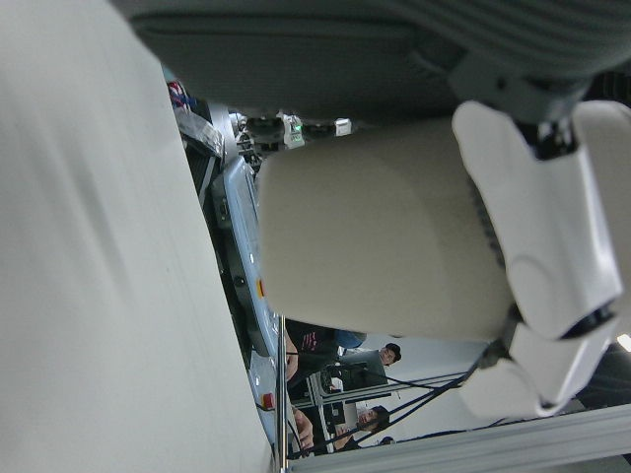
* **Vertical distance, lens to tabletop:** 13.8 centimeters
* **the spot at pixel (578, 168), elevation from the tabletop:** 17.8 centimeters
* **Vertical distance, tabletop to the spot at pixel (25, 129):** 0.0 centimeters
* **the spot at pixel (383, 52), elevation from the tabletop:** 15.1 centimeters
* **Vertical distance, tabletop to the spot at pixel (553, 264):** 17.3 centimeters
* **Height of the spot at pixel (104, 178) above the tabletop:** 0.0 centimeters
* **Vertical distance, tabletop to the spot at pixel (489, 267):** 16.9 centimeters
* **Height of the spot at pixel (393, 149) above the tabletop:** 15.5 centimeters
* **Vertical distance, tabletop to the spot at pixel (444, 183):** 16.4 centimeters
